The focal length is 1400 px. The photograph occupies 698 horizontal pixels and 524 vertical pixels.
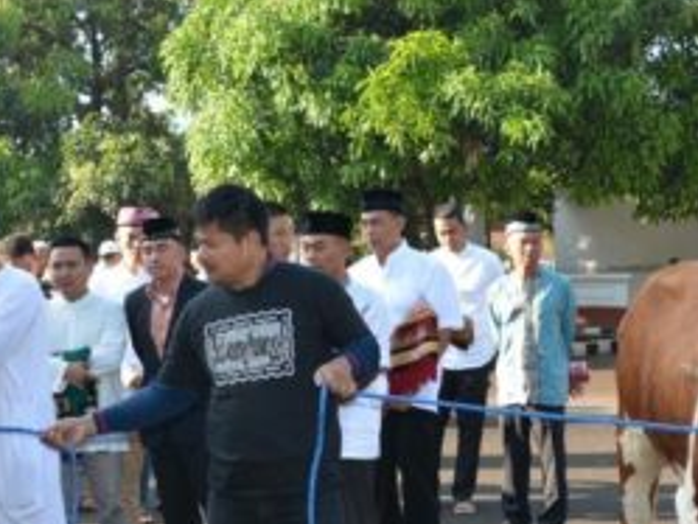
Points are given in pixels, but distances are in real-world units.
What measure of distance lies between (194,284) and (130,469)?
3.62 feet

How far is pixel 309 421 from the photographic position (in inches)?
188

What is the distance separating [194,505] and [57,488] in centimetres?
198

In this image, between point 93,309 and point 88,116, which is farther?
point 88,116

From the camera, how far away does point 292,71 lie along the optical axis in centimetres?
1727

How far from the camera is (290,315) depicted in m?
4.80

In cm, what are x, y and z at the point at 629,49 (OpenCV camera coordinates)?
(349, -265, 1778)

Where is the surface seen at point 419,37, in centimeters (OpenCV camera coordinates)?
(82, -263, 1666)

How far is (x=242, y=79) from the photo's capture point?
1781 cm

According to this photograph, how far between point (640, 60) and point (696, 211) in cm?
251

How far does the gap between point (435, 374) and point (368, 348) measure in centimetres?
234

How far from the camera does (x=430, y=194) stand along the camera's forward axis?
61.3 ft

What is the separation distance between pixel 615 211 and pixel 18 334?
21360 mm

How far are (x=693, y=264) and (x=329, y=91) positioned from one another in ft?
36.6

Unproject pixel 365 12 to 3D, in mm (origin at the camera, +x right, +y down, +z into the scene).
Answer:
(204, -3141, 17839)

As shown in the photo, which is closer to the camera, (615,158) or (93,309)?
(93,309)

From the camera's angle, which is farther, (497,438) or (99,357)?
(497,438)

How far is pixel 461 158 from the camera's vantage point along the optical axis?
58.4 feet

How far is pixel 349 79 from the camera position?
56.1ft

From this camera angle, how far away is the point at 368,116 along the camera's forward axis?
1686 centimetres

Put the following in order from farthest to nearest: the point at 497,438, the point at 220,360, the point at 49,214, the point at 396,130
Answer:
the point at 49,214
the point at 396,130
the point at 497,438
the point at 220,360

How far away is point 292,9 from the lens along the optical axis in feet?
57.0

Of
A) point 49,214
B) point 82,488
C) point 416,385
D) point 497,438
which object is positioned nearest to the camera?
point 416,385
